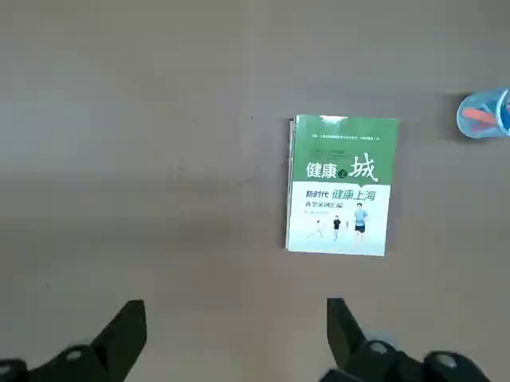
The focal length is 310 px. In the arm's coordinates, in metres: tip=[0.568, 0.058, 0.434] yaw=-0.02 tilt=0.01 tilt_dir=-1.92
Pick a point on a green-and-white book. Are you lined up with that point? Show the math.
Green-and-white book: at (342, 185)
Where the gripper would land: (253, 192)
Gap right in the image ≈ 0.155 m
Gap up in the image ≈ 0.016 m
Image right, in the arm's axes = (cos(yaw), sin(yaw)) = (cos(-0.02), sin(-0.02)) = (1.000, -0.020)
Image up, in the arm's axes = (-sin(yaw), cos(yaw)) = (0.020, 1.000)
Move = gap right * image right + gap up * image up = 0.155 * (1.000, -0.020) + 0.016 * (0.020, 1.000) = (0.155, 0.013) m
Goal = tip + move = (0.568, 0.058) + (0.155, 0.013) = (0.723, 0.071) m
Distance to move = sqrt(0.155^2 + 0.013^2) = 0.156 m
Lined up (within 0.02 m)? 0.156 >= 0.02, so no
